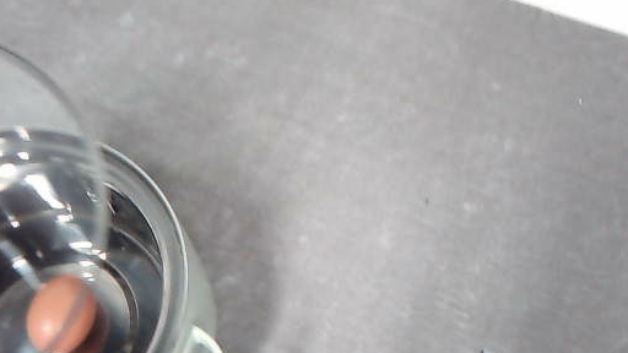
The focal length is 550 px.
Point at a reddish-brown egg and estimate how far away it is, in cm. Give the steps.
Pixel: (65, 316)
Endpoints: (43, 352), (79, 279)
Size in pixels = sqrt((79 - 43)**2 + (352 - 279)**2) = 81 px
Actual size ~ 5.5 cm
Depth = focal length * actual size / size in pixels = 550 * 5.5 / 81 = 37.3 cm
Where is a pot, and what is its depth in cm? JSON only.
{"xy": [193, 322], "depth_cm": 34.4}
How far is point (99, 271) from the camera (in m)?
0.445
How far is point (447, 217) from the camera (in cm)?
51.5
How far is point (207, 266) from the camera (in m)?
0.489
